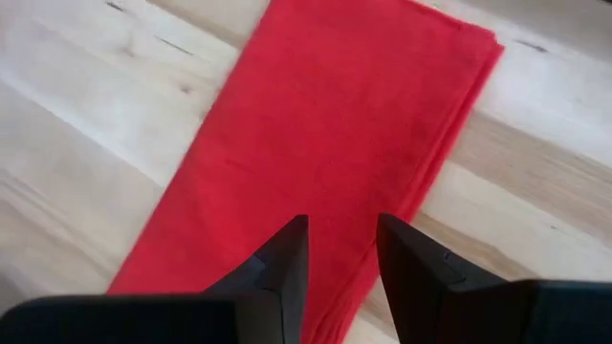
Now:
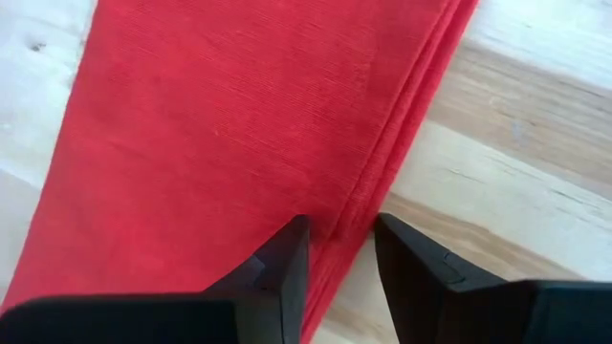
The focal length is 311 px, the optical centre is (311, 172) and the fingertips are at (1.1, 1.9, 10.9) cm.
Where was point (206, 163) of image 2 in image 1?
[292, 178]
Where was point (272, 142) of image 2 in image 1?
[343, 167]
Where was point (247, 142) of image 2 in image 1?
[325, 165]
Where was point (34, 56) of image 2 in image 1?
[182, 96]
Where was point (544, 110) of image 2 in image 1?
[537, 165]
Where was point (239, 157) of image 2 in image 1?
[318, 175]
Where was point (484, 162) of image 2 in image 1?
[495, 198]
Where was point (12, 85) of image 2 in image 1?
[163, 113]
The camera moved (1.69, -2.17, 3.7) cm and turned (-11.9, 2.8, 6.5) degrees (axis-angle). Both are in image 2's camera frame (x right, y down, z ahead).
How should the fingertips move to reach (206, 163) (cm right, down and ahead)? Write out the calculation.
In image 1: (292, 178)
Lens distortion: small
With the camera's turn undone = (292, 178) rotated by (11.9, -2.8, -6.5) degrees = (273, 116)
Parallax in x = 273 - 206 = 67 px
Pixels from centre = 273 - 311 = -38 px
Depth = (focal length * move right - pixels from centre * move ahead) / parallax = (311 * 1.69 - (-38) * 3.7) / 67 = (525.59 - (-140.6)) / 67 = 666.19 / 67 = 9.9 cm
Right of the camera = (x - centre x) * depth / focal length = (206 - 311) * 9.9 / 311 = -3.3 cm
Down from the camera = (y - centre y) * depth / focal length = (163 - 172) * 9.9 / 311 = -0.3 cm
From the fingertips = (right, down, depth) - fingertips = (-3.3, -0.3, 9.9) - (1.1, 1.9, 10.9) = (-4.4, -2.2, -1.0) cm
Between the fingers? no
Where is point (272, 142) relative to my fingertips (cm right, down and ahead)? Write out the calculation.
In image 1: (343, 167)
Lens distortion: small
With the camera's turn undone = (343, 167) rotated by (11.9, -2.8, -6.5) degrees = (324, 99)
Parallax in x = 324 - 272 = 52 px
Pixels from centre = 324 - 311 = 13 px
Depth = (focal length * move right - pixels from centre * move ahead) / parallax = (311 * 1.69 - 13 * 3.7) / 52 = (525.59 - 48.1) / 52 = 477.49 / 52 = 9.2 cm
Right of the camera = (x - centre x) * depth / focal length = (272 - 311) * 9.2 / 311 = -1.2 cm
Down from the camera = (y - centre y) * depth / focal length = (142 - 172) * 9.2 / 311 = -0.9 cm
From the fingertips = (right, down, depth) - fingertips = (-1.2, -0.9, 9.2) - (1.1, 1.9, 10.9) = (-2.3, -2.8, -1.7) cm
Between the fingers? no
